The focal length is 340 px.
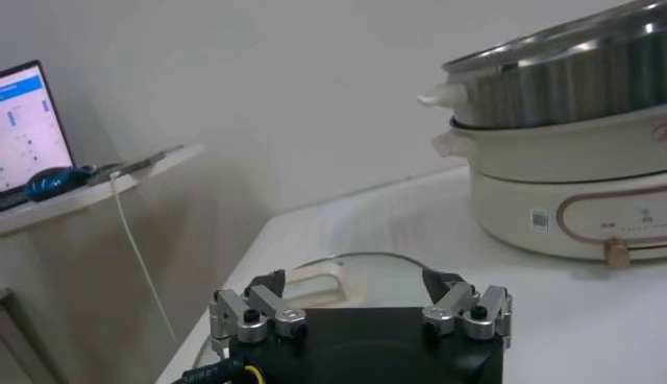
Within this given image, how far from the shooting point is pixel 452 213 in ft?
1.759

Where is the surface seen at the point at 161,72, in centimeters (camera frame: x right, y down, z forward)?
(-37.1, -25.9, 71.8)

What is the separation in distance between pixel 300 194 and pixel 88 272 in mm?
661

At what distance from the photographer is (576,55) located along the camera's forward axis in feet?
0.878

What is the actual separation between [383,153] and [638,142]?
19.16 inches

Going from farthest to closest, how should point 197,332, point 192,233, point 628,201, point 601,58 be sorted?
point 192,233 > point 197,332 > point 628,201 > point 601,58

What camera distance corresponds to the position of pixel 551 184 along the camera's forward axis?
1.065ft

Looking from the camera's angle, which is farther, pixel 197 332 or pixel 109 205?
pixel 109 205

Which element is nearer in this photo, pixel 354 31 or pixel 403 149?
pixel 354 31

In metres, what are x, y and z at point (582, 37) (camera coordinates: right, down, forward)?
(0.190, -0.122, 0.262)

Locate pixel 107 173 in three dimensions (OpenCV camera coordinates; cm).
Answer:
(-30.6, -2.9, 45.4)

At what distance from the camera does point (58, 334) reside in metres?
1.021

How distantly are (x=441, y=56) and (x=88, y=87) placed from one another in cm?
75.2

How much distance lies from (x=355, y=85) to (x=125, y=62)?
489 millimetres

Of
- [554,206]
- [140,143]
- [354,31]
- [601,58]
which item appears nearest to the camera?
[601,58]

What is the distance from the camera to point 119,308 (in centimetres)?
96.8

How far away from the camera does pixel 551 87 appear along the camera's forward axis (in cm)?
28.7

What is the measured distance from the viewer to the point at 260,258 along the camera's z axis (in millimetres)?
598

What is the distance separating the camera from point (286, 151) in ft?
2.466

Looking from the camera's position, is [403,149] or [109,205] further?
[109,205]

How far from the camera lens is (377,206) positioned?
2.172 feet

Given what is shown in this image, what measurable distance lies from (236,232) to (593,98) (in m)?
0.734

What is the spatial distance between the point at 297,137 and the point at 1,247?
35.51 inches
